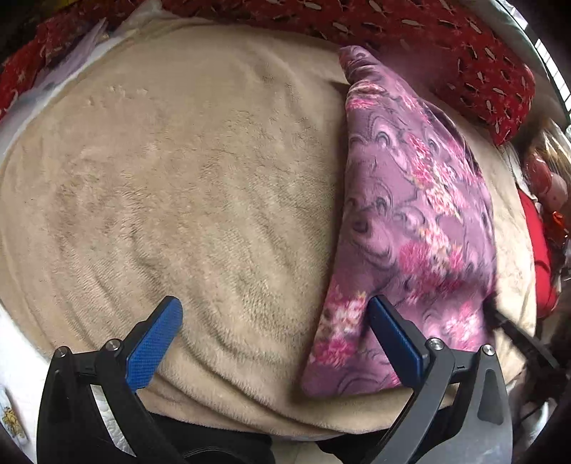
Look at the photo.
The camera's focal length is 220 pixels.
What's the depth to the beige fleece blanket at [178, 186]? Reply in plain English.
Answer: Somewhere near 148 millimetres.
What's the z-distance of the purple floral garment at [410, 221] from the camera? Reply in plain English.
Answer: 131 millimetres from the camera.
How far from the camera would you say the spot at [168, 182] is? Reply in plain English.
Answer: Maybe 148 millimetres.
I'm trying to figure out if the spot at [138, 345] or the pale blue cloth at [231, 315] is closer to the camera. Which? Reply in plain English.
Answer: I don't see any pale blue cloth in this image.
Range to the spot at [393, 218]? Reply in plain English.
Answer: Somewhere near 128 millimetres.
